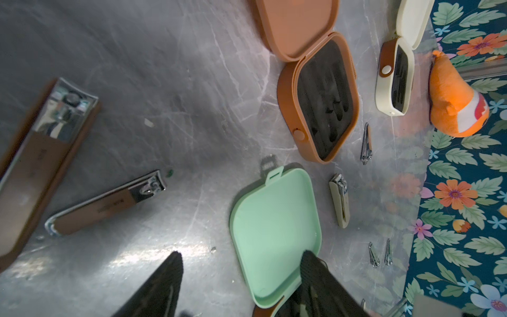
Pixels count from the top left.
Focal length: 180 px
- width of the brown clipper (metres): 0.012
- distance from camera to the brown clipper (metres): 0.096
